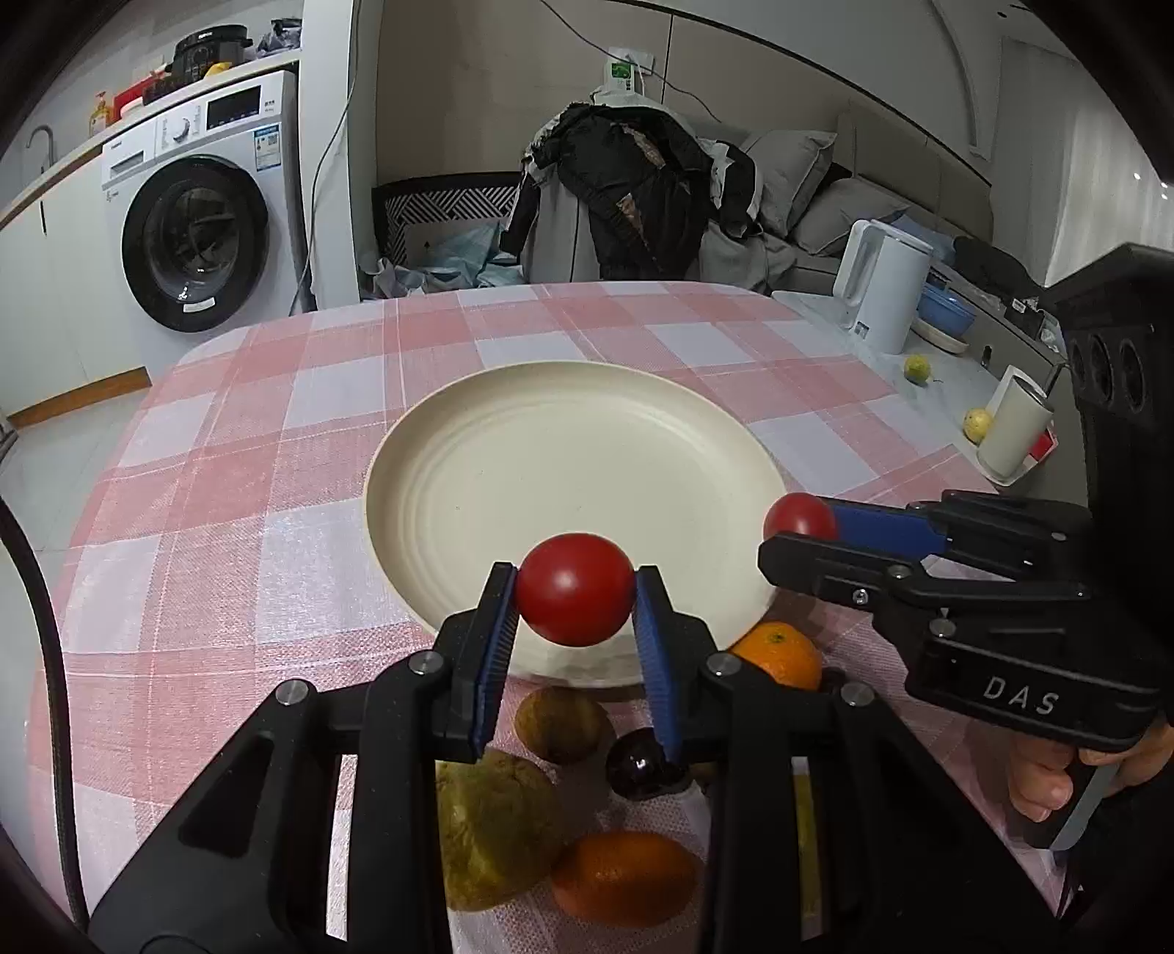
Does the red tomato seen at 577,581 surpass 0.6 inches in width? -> Yes
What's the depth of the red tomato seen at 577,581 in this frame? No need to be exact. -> Maybe 4 inches.
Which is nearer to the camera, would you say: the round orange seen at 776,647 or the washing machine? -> The round orange, I think.
